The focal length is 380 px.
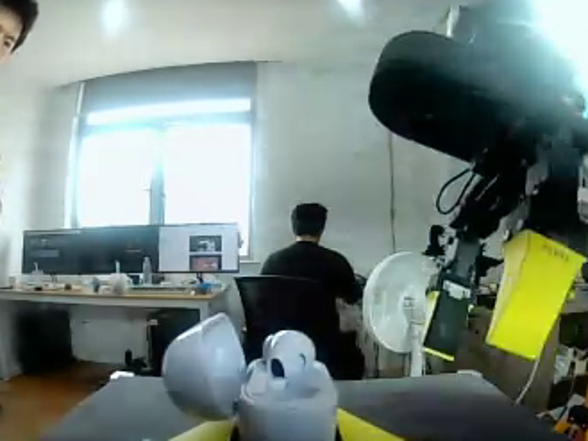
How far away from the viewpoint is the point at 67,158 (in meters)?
2.91

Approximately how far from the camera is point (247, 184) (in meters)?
2.94

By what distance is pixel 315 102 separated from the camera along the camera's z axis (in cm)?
293.4

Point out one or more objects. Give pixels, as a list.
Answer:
- case (272, 402)
- earbud (290, 352)

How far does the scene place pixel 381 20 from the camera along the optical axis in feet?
7.76

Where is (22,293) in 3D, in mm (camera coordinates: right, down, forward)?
(-1788, 421, 1973)

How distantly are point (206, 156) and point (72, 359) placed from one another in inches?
81.17

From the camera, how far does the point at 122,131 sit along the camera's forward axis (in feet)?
9.71

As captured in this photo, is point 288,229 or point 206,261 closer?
point 206,261

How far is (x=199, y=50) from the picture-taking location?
2.67 meters

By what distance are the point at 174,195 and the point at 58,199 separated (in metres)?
1.12

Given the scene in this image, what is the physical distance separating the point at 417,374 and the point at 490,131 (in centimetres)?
106.0

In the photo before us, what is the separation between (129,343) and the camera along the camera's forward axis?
2667mm

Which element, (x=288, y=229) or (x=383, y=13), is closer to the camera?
(x=383, y=13)

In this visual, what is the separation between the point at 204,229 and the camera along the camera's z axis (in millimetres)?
2529

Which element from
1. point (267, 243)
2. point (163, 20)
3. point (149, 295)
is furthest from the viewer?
point (267, 243)

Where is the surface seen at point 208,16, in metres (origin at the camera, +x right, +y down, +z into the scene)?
(-0.574, -1.436, 2.299)

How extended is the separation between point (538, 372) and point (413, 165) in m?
1.91
